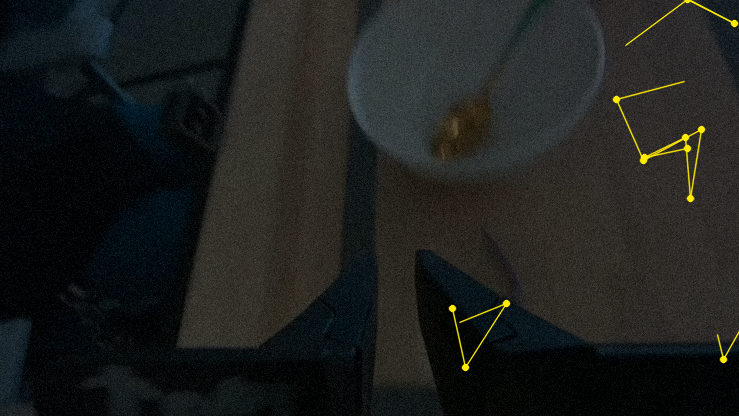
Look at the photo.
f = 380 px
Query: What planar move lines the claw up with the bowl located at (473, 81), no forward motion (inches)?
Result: 2.8 to the right; 1.7 up
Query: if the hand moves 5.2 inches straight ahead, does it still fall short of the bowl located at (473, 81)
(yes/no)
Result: yes
